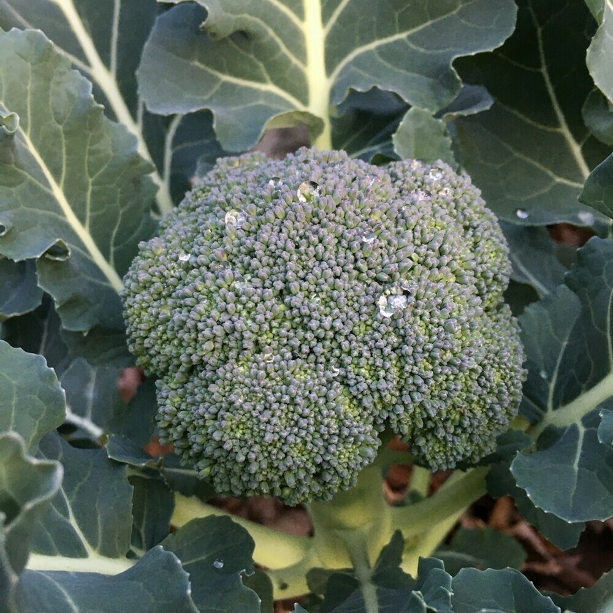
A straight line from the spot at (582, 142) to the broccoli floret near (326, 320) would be 0.155 m long.
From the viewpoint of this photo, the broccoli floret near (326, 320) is 0.317 m away.
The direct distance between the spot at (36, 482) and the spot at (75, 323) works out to 0.114 m.
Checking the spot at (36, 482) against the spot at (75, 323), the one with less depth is the spot at (36, 482).
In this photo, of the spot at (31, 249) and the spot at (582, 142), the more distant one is the spot at (582, 142).
